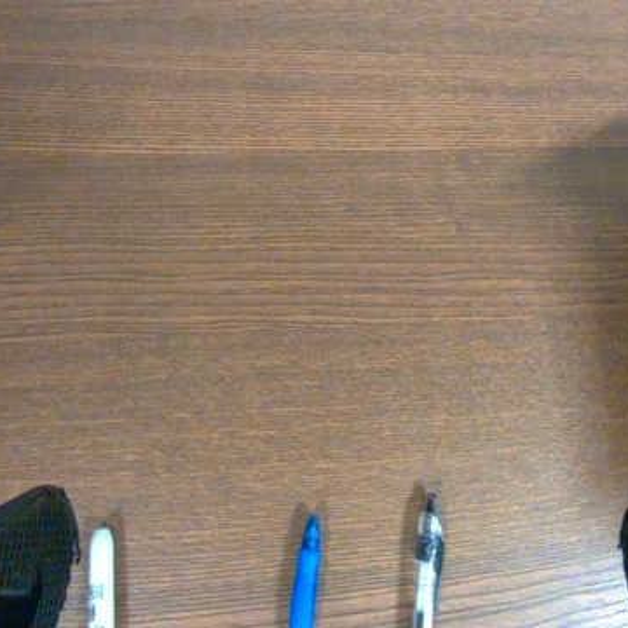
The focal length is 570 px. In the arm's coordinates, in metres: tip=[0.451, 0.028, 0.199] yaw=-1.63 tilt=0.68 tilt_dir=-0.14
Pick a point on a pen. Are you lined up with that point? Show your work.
Pen: at (306, 590)
Where the gripper would land, going straight down: (331, 466)
Offset right in the image ≈ -0.011 m
Offset up in the image ≈ -0.059 m
Image right, in the arm's axes = (cos(yaw), sin(yaw)) = (cos(-1.63), sin(-1.63)) = (-0.059, -0.998)
Image up, in the arm's axes = (-sin(yaw), cos(yaw)) = (0.998, -0.059)
Move = offset right × image right + offset up × image up = -0.011 × (-0.059, -0.998) + (-0.059) × (0.998, -0.059) = (-0.058, 0.014) m
Target = tip + move = (0.451, 0.028) + (-0.058, 0.014) = (0.393, 0.042) m
Length of the move = √((-0.058)² + 0.014²) = 0.060 m
Lined up (within 0.02 m)? 0.060 ≥ 0.02, so no
